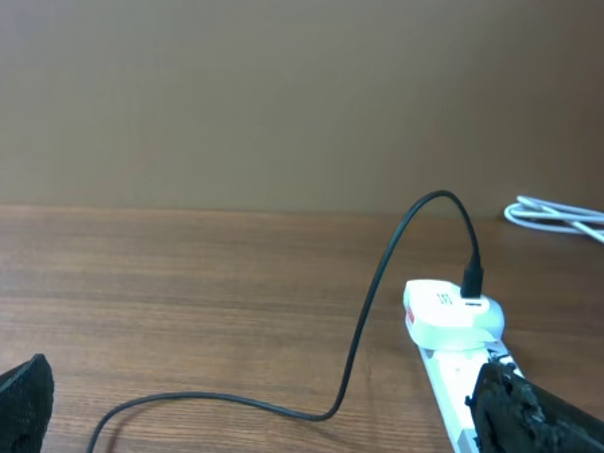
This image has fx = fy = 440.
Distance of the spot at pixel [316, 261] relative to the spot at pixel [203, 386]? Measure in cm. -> They're about 22.2 cm apart.
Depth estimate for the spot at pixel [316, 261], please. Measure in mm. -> Around 518 mm.
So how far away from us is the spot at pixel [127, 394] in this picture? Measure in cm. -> About 32.0 cm.
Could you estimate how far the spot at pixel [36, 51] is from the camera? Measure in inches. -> That's 21.1 in.
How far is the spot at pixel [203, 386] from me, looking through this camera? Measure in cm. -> Somewhere near 33.4 cm.
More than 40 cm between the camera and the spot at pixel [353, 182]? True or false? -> True
